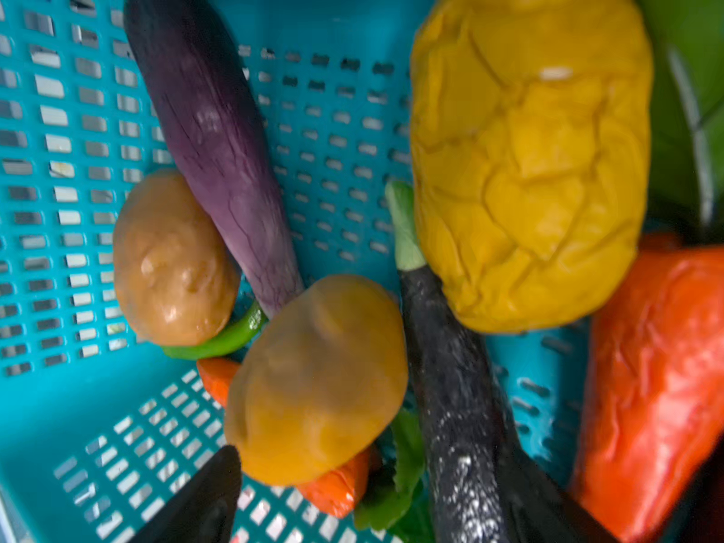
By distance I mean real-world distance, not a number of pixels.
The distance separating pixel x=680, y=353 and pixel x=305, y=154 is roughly 144 millimeters.
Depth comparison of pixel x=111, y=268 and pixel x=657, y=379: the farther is pixel x=111, y=268.
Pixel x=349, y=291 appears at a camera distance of 104 millimeters.
